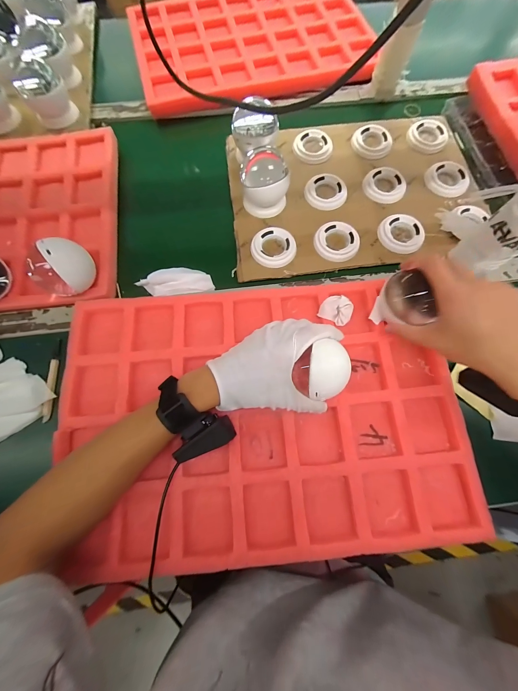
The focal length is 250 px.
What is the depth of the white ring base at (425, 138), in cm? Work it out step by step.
Edges: (406, 136), (449, 136)
Actual size ≈ 8.0 cm
Size in pixels = 449 - 406 = 43 px
Depth = focal length × actual size / size in pixels = 250 × 8.0 / 43 = 46.5 cm
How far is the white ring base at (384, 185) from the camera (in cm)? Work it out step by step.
Edges: (362, 185), (406, 185)
Actual size ≈ 7.7 cm
Size in pixels = 406 - 362 = 44 px
Depth = focal length × actual size / size in pixels = 250 × 7.7 / 44 = 43.8 cm
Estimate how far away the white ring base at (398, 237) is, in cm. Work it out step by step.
Edges: (377, 235), (425, 235)
Actual size ≈ 7.8 cm
Size in pixels = 425 - 377 = 48 px
Depth = focal length × actual size / size in pixels = 250 × 7.8 / 48 = 40.6 cm
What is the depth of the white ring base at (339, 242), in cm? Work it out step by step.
Edges: (313, 242), (360, 242)
Actual size ≈ 7.6 cm
Size in pixels = 360 - 313 = 47 px
Depth = focal length × actual size / size in pixels = 250 × 7.6 / 47 = 40.4 cm
